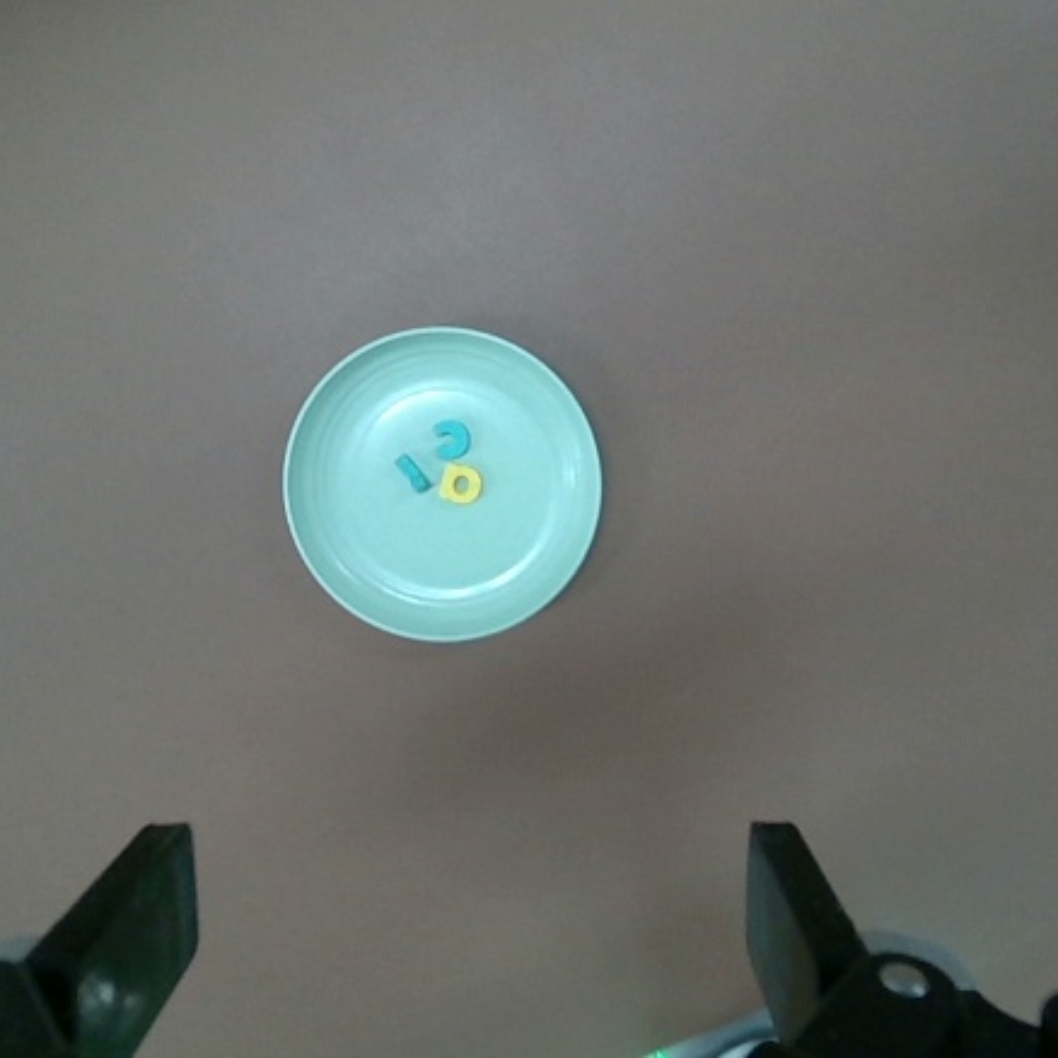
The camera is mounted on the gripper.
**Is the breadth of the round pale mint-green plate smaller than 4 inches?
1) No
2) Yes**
1

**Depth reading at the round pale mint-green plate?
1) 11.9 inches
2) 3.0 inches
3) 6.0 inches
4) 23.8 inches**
4

